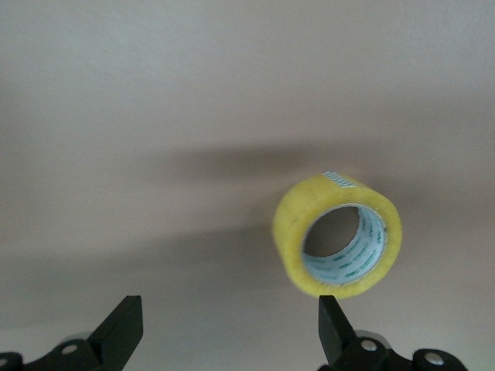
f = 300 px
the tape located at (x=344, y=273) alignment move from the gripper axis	right by 9.9 cm and down by 2.8 cm
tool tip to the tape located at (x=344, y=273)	15.4 cm
